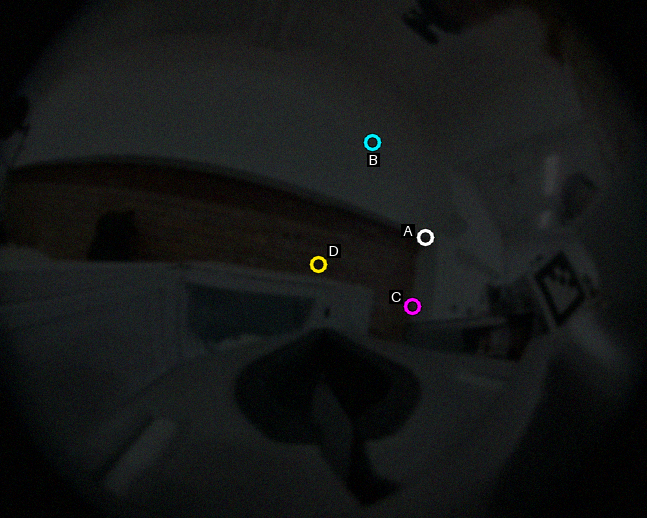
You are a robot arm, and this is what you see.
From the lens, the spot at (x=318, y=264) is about 86.9 centimeters away.
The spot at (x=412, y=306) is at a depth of 120.7 centimeters.
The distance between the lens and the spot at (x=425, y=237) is 113.6 centimeters.
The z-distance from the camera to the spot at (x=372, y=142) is 90.9 centimeters.
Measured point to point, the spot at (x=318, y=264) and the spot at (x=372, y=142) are 94.4 centimeters apart.
